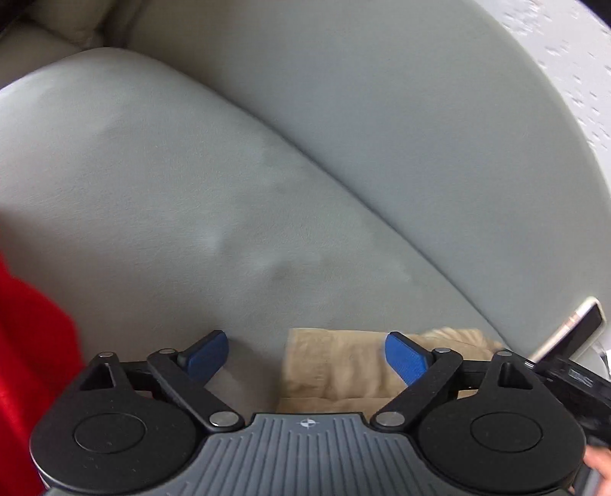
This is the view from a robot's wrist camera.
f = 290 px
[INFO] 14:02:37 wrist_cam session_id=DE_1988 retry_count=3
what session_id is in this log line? DE_1988
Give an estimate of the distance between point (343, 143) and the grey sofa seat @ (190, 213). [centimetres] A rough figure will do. 18
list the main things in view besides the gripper grey sofa, red fabric, beige cloth, phone, part of a hand
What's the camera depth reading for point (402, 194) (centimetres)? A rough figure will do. 26
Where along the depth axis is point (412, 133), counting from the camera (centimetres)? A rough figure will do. 24
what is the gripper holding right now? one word nothing
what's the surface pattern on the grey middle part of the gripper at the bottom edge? parallel vertical ridges
